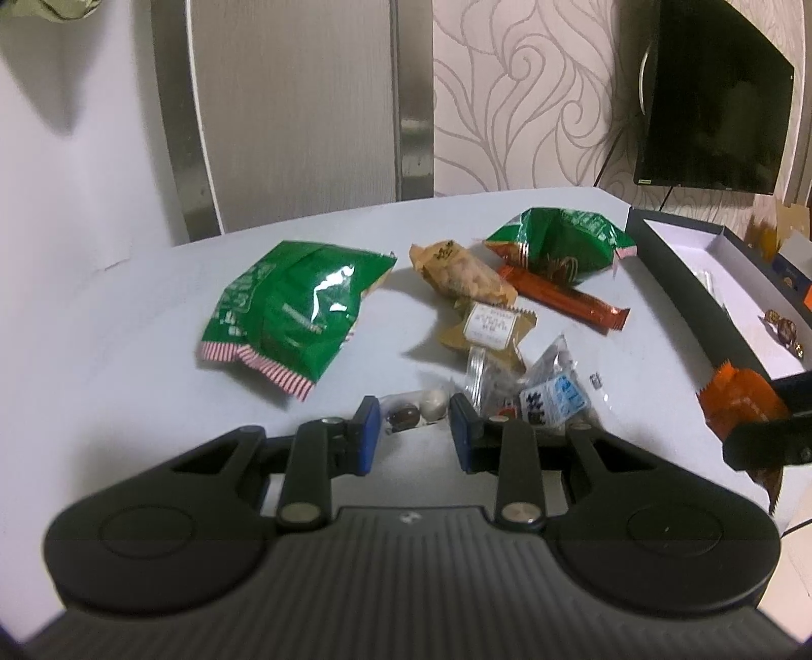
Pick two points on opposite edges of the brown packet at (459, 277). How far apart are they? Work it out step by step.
Real size ≈ 3.9 cm
Endpoints: (445, 296), (476, 257)
Size in pixels = sqrt((476 - 445)^2 + (296 - 257)^2) = 50 px
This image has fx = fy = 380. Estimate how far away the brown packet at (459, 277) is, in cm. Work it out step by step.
Depth = focal length * real size / size in pixels = 380 * 3.9 / 50 = 29.6 cm
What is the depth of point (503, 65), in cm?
52.5
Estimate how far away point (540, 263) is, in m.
0.319
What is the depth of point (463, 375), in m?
0.241
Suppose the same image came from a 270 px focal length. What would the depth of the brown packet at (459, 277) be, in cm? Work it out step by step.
Depth = focal length * real size / size in pixels = 270 * 3.9 / 50 = 21.1 cm
